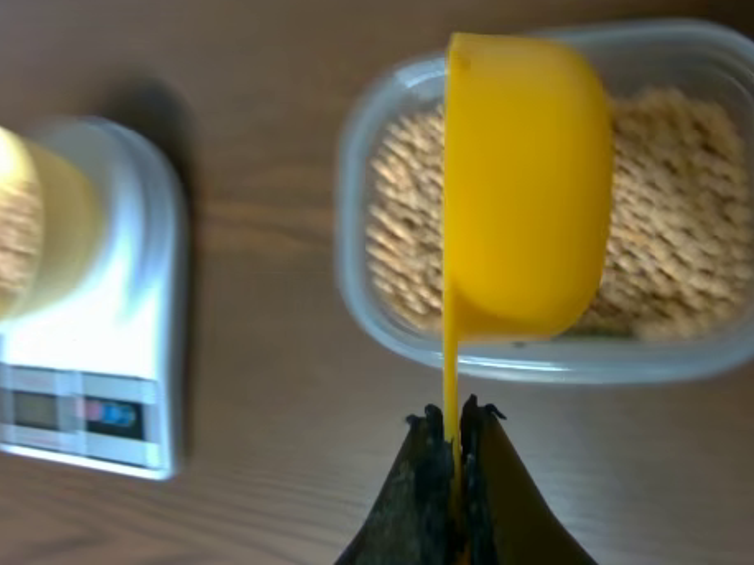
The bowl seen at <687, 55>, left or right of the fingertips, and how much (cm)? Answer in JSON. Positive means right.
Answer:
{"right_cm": 8.3}
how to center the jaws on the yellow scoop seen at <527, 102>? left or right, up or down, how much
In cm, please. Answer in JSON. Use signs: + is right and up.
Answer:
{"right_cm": 1.6, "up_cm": 5.8}
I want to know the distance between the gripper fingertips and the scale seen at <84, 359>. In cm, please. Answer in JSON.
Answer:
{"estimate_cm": 32.9}
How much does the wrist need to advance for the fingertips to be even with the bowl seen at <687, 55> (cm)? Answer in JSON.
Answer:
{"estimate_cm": 12.1}
